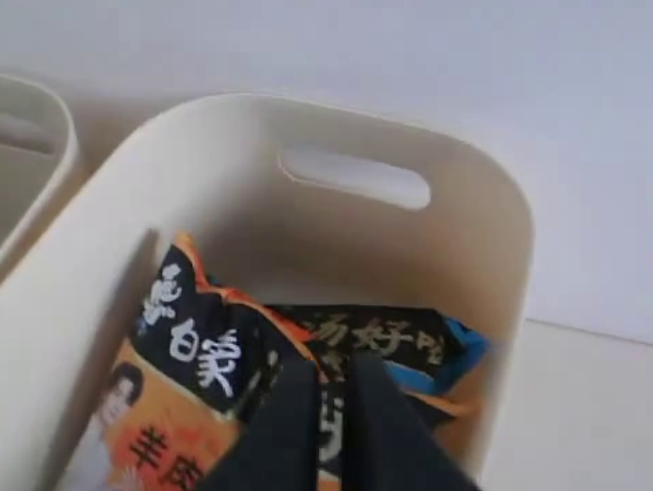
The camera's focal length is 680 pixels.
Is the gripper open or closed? It looks closed or nearly closed.
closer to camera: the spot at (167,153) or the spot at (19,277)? The spot at (19,277)
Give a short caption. Food packets in a plastic bin
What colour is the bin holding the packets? The bin is cream or off-white.
